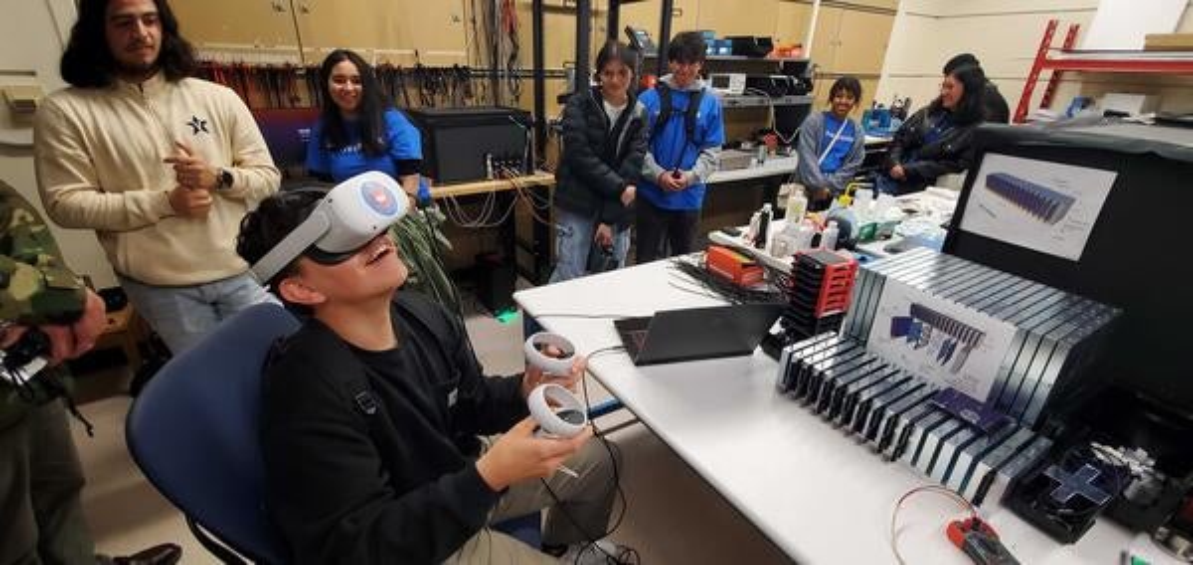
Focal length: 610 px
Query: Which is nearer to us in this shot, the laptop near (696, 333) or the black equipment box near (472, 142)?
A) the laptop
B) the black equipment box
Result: A
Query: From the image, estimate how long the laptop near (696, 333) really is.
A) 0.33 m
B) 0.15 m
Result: A
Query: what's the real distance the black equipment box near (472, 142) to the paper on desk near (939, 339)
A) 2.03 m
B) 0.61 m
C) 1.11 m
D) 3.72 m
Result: A
